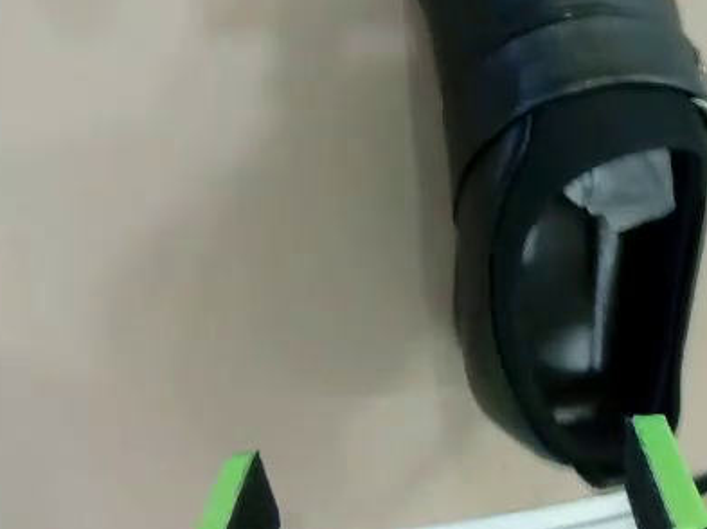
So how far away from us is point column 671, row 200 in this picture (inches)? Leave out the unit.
6.7

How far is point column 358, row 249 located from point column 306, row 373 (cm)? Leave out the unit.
5.5

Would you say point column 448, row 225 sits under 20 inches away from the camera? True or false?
True.

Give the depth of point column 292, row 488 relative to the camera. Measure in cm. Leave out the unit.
27.7

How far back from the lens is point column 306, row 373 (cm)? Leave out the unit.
25.9

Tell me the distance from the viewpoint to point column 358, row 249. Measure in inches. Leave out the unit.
9.7

